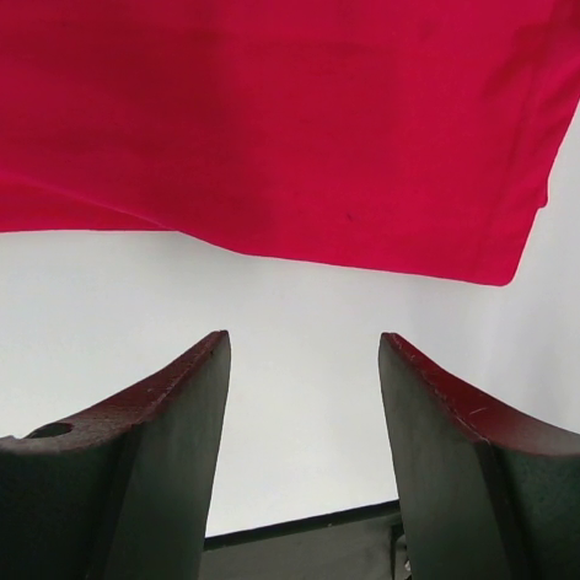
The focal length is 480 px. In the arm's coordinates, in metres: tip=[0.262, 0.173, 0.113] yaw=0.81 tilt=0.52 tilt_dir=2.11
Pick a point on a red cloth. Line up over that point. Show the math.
Red cloth: at (358, 128)
Going straight down, the gripper lands at: (277, 249)
Error right in the picture ≈ 0.038 m
Error up in the picture ≈ 0.057 m
Picture right, in the arm's axes = (cos(yaw), sin(yaw)) = (cos(0.81), sin(0.81)) = (0.689, 0.724)
Picture up, in the arm's axes = (-sin(yaw), cos(yaw)) = (-0.724, 0.689)
Move = error right × picture right + error up × picture up = 0.038 × (0.689, 0.724) + 0.057 × (-0.724, 0.689) = (-0.015, 0.067) m
New position = tip + move = (0.262, 0.173) + (-0.015, 0.067) = (0.247, 0.240) m
Length of the move = √((-0.015)² + 0.067²) = 0.069 m
Lined up before moving (within 0.02 m)? 0.069 ≥ 0.02, so no
